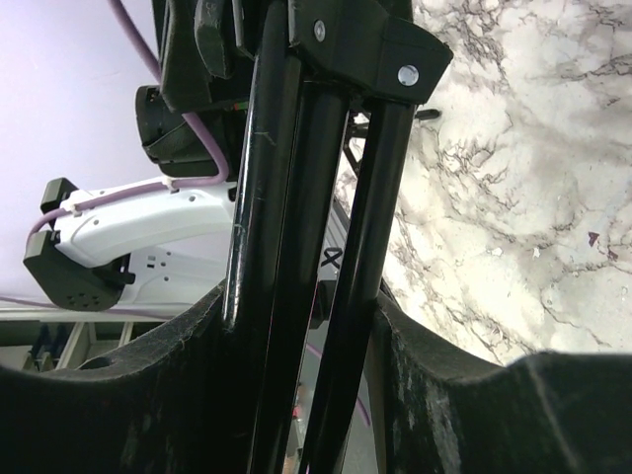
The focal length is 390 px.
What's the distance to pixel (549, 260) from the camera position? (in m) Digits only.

0.278

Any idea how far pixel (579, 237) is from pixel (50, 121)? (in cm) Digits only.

72.8

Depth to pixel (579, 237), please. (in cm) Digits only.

25.6

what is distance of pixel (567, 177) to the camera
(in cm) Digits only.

26.7

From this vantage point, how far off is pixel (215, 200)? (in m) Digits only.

0.334

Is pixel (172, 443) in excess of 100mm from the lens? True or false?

false

